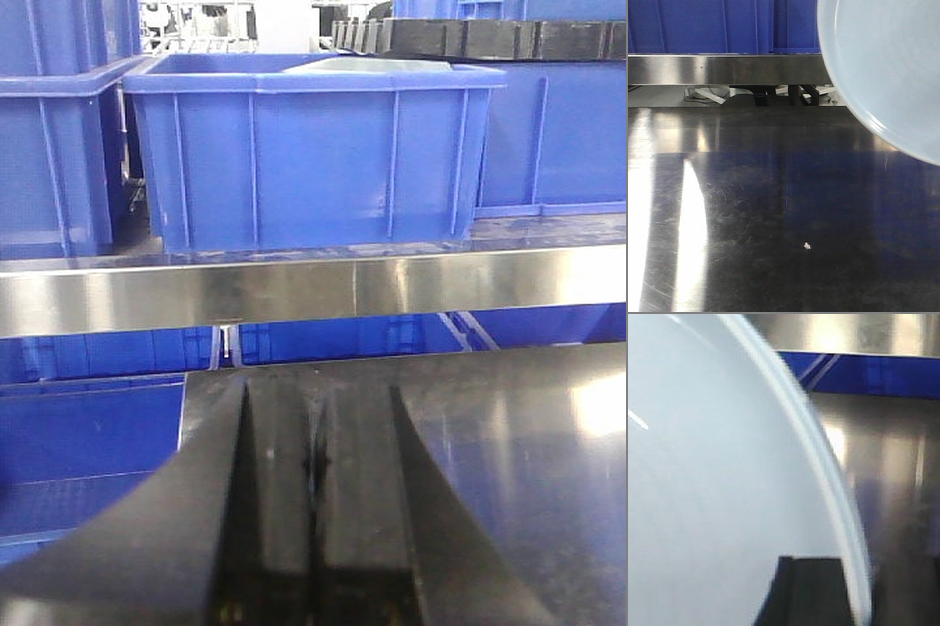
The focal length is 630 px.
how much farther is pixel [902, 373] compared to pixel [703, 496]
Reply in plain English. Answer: The distance from the camera to pixel [902, 373] minus the distance to pixel [703, 496] comes out to 1128 mm.
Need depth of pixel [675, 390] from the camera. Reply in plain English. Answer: The camera sees pixel [675, 390] at a depth of 152 mm.
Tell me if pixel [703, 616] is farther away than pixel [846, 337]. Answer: No.
